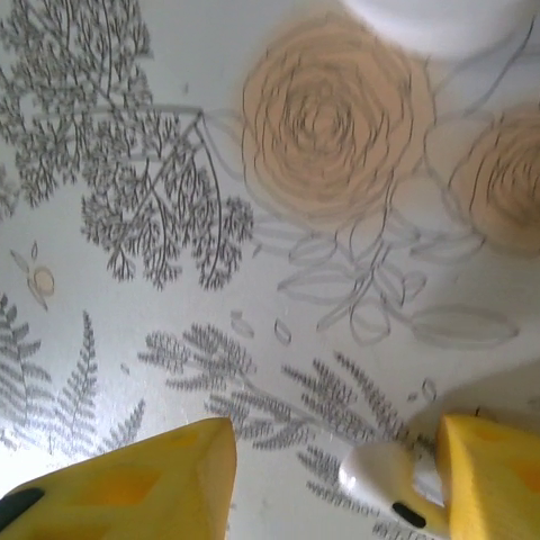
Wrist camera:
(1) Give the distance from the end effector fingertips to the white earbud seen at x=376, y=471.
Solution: 1.1 cm
